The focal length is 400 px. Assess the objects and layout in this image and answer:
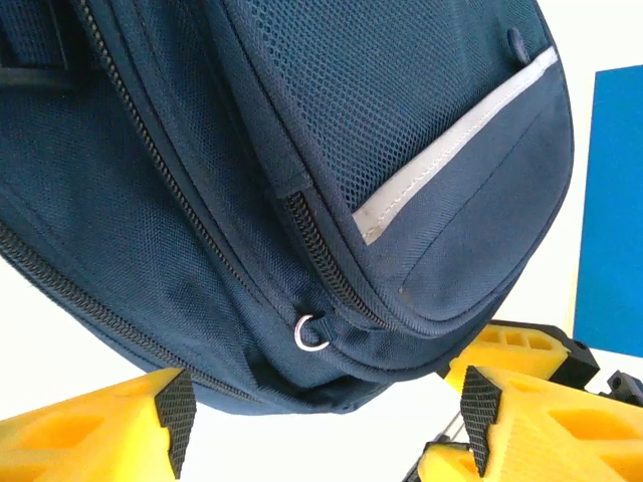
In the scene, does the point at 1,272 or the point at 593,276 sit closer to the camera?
the point at 1,272

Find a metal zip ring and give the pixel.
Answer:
(311, 330)

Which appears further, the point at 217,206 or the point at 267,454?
the point at 267,454

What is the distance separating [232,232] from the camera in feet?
0.355

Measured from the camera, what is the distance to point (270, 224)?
4.41 inches

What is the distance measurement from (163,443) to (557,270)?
68.4 centimetres

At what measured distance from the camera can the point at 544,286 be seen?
2.101 ft

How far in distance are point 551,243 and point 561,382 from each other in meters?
0.510

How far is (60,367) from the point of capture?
143 millimetres

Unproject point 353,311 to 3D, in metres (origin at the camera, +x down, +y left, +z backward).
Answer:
(0.022, -0.009, -0.117)

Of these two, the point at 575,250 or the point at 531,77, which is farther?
the point at 575,250

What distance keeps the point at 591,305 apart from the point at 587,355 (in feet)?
1.661

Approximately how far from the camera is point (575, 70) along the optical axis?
594mm

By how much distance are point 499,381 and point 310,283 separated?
57 mm

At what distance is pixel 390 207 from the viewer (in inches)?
4.73

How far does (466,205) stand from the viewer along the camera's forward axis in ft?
0.495

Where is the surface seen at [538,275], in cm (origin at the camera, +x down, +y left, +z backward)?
(6.1, -35.4, -64.5)

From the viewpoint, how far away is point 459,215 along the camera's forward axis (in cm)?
14.8
